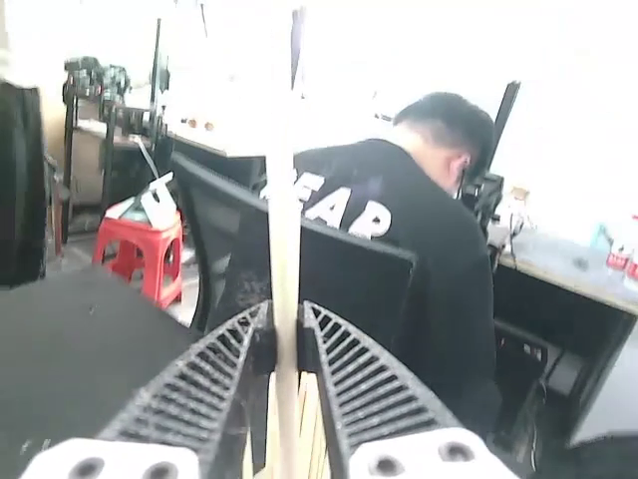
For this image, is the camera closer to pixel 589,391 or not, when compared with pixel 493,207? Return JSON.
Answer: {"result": false}
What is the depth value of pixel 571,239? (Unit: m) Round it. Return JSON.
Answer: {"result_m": 1.9}
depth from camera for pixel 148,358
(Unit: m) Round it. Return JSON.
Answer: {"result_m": 0.6}
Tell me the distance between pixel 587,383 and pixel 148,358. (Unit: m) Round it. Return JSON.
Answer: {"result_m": 1.7}
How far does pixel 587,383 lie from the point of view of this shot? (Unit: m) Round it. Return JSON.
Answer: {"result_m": 1.7}
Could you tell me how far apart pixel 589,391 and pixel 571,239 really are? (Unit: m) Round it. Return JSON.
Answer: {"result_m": 0.6}
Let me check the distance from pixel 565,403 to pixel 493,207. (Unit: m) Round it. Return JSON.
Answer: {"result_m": 1.0}
